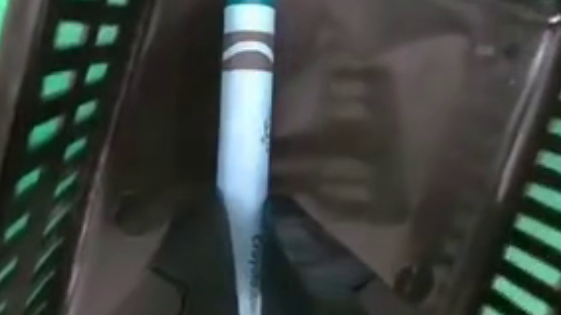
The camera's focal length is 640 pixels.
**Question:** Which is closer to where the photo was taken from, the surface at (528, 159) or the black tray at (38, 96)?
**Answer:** The black tray at (38, 96).

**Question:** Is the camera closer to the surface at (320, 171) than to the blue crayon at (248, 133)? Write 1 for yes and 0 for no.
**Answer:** 0

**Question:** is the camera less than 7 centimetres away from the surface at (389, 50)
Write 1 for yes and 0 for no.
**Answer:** 0

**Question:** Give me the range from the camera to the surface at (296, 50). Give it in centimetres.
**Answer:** It's 12.8 centimetres away.

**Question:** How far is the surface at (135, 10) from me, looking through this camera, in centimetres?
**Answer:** The depth is 11.6 centimetres.

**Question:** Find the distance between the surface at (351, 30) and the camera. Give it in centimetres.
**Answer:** About 13.0 centimetres from the camera.

